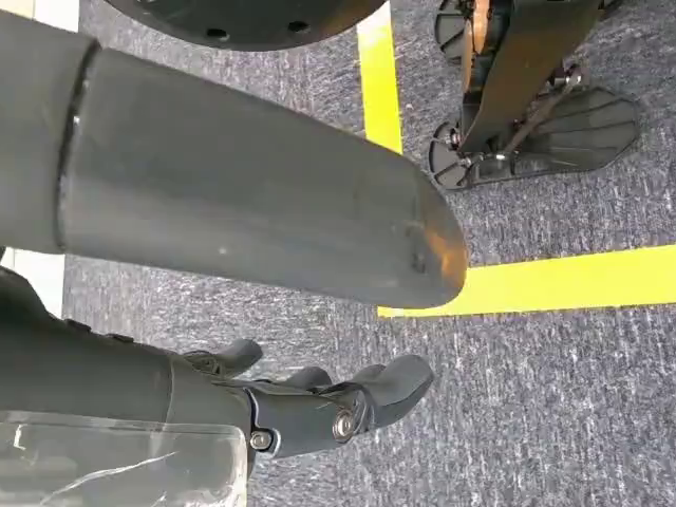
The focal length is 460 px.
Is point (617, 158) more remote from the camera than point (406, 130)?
no
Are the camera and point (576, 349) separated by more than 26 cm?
yes
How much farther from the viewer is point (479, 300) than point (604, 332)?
8.5 cm
